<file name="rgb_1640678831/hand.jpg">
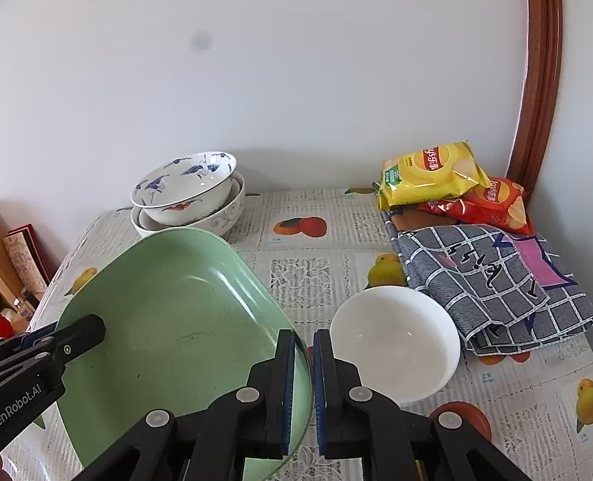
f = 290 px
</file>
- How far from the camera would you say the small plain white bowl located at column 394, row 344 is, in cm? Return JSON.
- {"estimate_cm": 28.0}
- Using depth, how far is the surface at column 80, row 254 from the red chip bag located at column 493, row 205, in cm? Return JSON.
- {"estimate_cm": 75.0}
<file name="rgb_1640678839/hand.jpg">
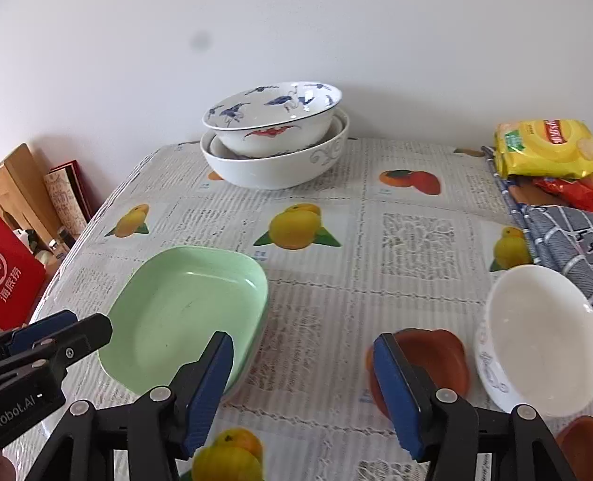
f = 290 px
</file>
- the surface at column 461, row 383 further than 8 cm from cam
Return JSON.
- {"estimate": true}
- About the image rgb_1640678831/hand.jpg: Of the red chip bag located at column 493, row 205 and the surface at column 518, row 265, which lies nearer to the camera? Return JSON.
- {"estimate": "surface at column 518, row 265"}
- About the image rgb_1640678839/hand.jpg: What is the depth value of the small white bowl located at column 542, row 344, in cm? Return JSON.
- {"estimate_cm": 17.8}
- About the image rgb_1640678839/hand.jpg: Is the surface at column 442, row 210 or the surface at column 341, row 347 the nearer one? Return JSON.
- {"estimate": "surface at column 341, row 347"}
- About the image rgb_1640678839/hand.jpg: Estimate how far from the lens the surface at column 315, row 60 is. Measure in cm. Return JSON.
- {"estimate_cm": 38.8}
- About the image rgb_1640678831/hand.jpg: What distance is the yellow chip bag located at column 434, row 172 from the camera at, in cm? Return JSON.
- {"estimate_cm": 40.6}
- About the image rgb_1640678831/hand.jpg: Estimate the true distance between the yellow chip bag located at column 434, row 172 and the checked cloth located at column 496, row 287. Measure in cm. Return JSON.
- {"estimate_cm": 19.9}
